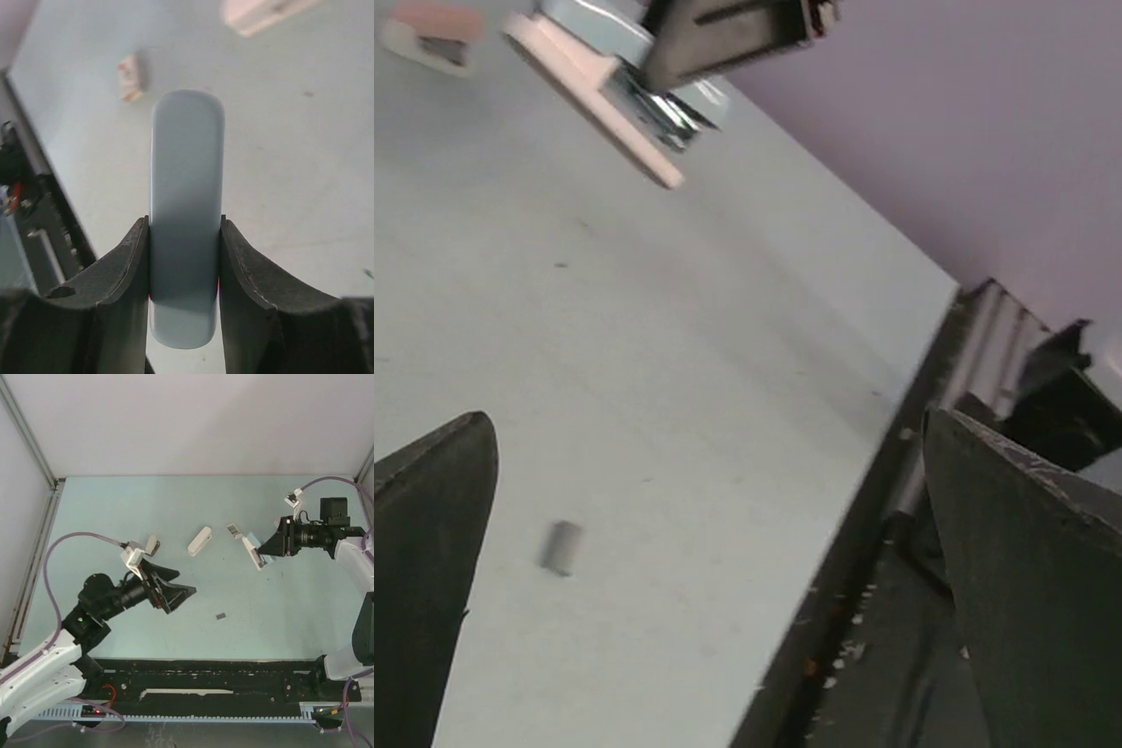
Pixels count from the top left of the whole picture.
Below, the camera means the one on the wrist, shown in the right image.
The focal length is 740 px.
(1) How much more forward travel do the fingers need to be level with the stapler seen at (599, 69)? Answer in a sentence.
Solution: It's 8.5 inches.
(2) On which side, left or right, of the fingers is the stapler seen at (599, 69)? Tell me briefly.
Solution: My answer: left.
